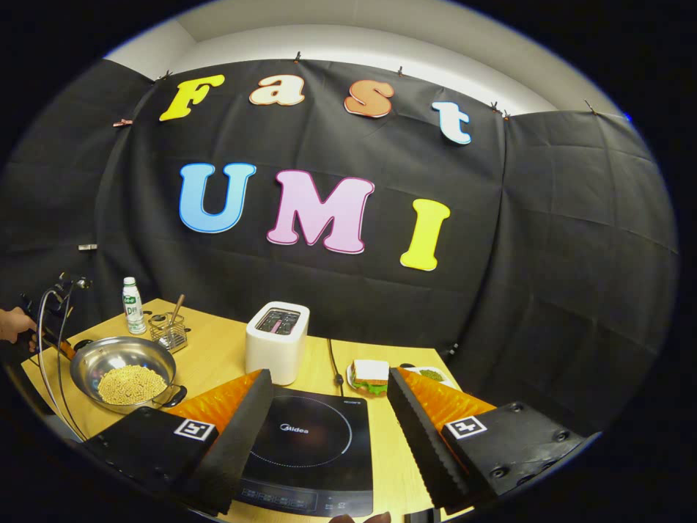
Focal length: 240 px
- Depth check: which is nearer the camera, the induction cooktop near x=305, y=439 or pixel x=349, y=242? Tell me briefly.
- Closer: the induction cooktop near x=305, y=439
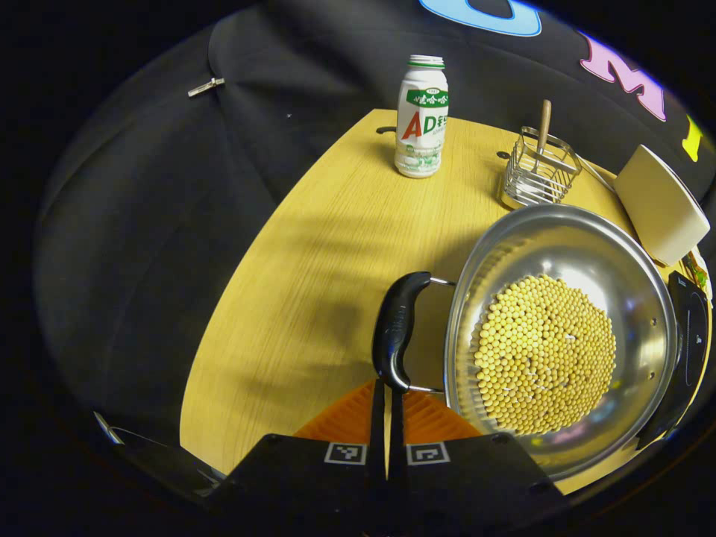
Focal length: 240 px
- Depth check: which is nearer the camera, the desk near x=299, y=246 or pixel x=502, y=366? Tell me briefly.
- Closer: pixel x=502, y=366
